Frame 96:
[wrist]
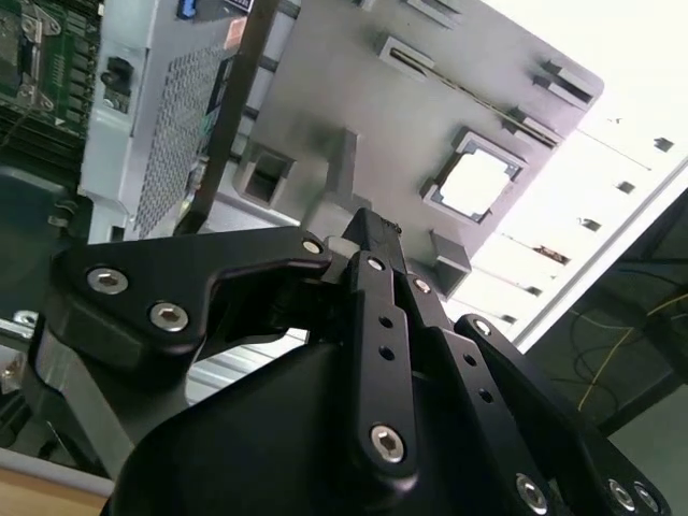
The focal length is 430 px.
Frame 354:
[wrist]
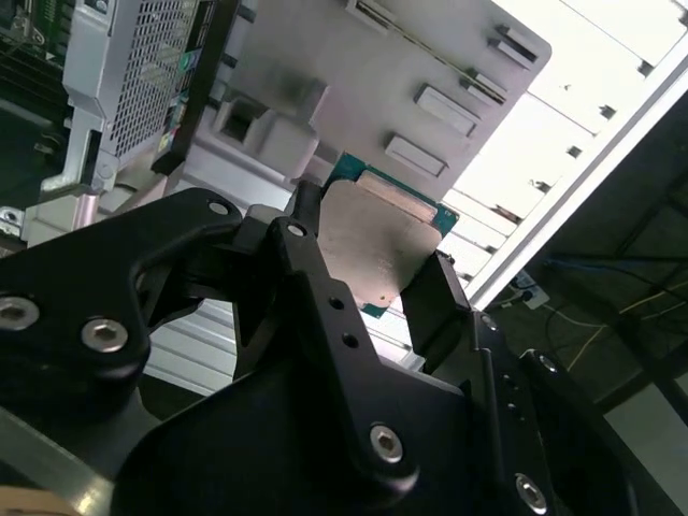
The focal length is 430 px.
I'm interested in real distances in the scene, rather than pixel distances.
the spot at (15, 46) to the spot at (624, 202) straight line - 140cm
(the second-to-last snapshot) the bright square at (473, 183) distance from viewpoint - 33cm
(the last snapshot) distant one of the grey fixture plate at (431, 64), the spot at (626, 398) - the spot at (626, 398)
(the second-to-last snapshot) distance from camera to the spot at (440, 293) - 36cm
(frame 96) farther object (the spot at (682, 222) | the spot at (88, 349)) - the spot at (682, 222)
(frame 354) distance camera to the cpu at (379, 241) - 15cm
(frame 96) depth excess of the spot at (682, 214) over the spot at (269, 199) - 85cm
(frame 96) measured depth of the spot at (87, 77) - 30cm
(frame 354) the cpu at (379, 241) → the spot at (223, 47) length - 27cm
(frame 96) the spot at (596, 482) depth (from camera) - 8cm
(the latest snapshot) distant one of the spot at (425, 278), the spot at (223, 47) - the spot at (223, 47)
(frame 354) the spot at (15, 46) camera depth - 34cm
